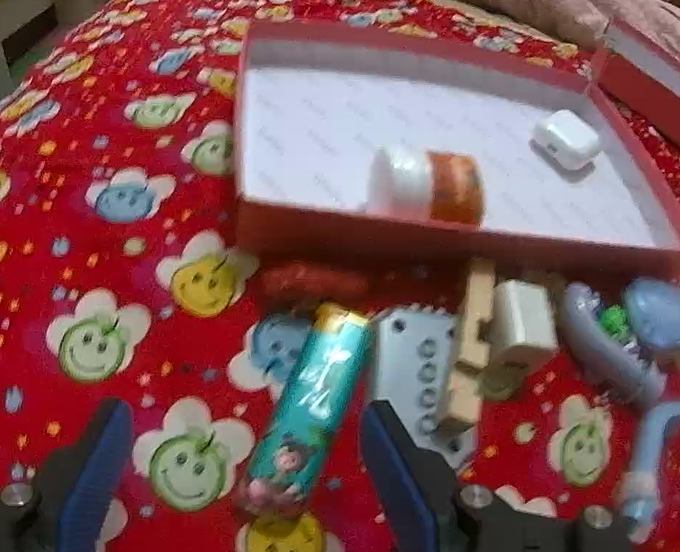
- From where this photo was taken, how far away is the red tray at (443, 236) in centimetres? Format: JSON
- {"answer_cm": 17.5}
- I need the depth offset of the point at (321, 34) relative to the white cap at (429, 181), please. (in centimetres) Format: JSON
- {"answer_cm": 9.6}
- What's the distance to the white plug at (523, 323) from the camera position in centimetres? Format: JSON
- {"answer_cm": 16.3}
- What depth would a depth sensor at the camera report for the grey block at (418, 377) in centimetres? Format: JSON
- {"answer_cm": 16.0}
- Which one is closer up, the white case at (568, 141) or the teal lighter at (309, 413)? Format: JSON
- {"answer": "teal lighter"}
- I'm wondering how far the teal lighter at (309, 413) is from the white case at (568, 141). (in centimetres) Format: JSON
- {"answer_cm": 24.0}
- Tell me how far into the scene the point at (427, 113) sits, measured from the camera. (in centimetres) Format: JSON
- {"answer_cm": 27.0}
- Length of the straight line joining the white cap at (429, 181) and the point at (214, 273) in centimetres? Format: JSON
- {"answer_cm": 9.4}
